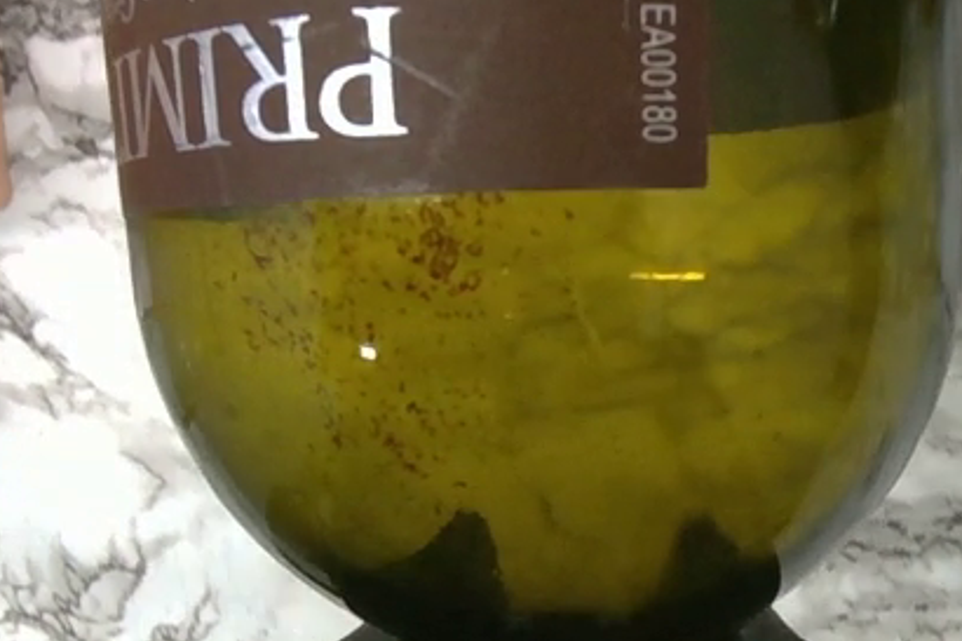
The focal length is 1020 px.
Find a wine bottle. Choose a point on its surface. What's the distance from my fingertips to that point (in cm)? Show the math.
Where the fingertips would meet: at (591, 568), depth ≈ 14.9 cm
Wine bottle: at (536, 137), depth ≈ 7.1 cm
Forward = object depth - fingertip depth = 7.1 - 14.9 = -7.8 cm
Right of the fingertips ≈ -0.1 cm
Down from the fingertips ≈ -4.0 cm
Straight-line distance = √(forward² + right² + down²) = √((-7.8)² + (-0.1)² + (-4.0)²) = 8.8 cm
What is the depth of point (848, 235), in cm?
8.1
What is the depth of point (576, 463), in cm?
8.0
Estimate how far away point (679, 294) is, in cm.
7.6
